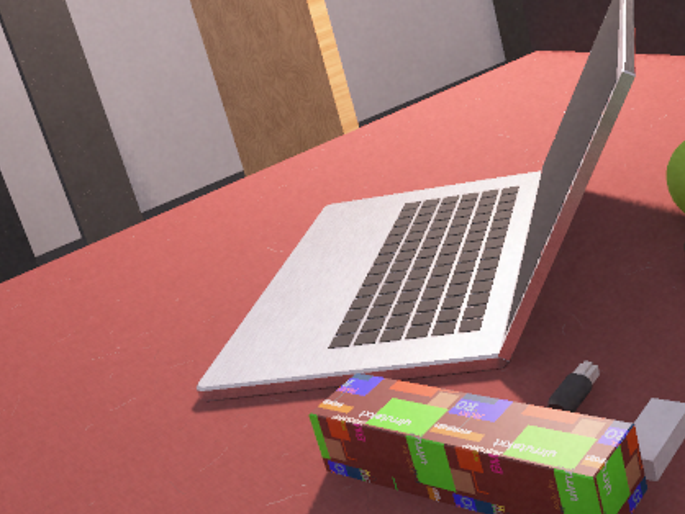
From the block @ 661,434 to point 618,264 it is 0.237 m.
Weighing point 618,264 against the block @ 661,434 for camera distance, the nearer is the block @ 661,434.
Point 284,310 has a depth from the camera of 0.799 m.
